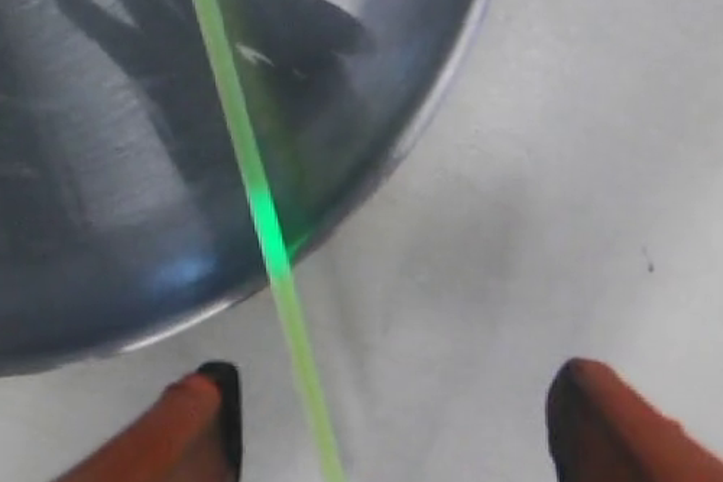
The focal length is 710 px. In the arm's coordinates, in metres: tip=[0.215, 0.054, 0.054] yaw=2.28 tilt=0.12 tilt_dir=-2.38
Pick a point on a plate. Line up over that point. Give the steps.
Plate: at (75, 196)
Where the gripper would land: (402, 297)
Gap right in the picture: about -0.078 m
Gap up in the picture: about 0.025 m
Picture right, in the arm's axes = (cos(yaw), sin(yaw)) = (cos(2.28), sin(2.28)) = (-0.651, 0.759)
Picture up, in the arm's axes = (-sin(yaw), cos(yaw)) = (-0.759, -0.651)
Move = gap right * picture right + gap up * picture up = -0.078 * (-0.651, 0.759) + 0.025 * (-0.759, -0.651) = (0.032, -0.075) m
Goal = tip + move = (0.215, 0.054) + (0.032, -0.075) = (0.247, -0.021) m
Distance to move = sqrt(0.032^2 + (-0.075)^2) = 0.082 m
Lined up already (within 0.02 m)? 0.082 >= 0.02, so no
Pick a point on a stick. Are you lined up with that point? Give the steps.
Stick: at (256, 206)
Where the gripper would land: (402, 297)
Gap right in the picture: about -0.034 m
Gap up in the picture: about 0.024 m
Picture right, in the arm's axes = (cos(yaw), sin(yaw)) = (cos(2.28), sin(2.28)) = (-0.651, 0.759)
Picture up, in the arm's axes = (-sin(yaw), cos(yaw)) = (-0.759, -0.651)
Move = gap right * picture right + gap up * picture up = -0.034 * (-0.651, 0.759) + 0.024 * (-0.759, -0.651) = (0.004, -0.041) m
Goal = tip + move = (0.215, 0.054) + (0.004, -0.041) = (0.219, 0.013) m
Distance to move = sqrt(0.004^2 + (-0.041)^2) = 0.041 m
Lined up (within 0.02 m)? 0.041 >= 0.02, so no
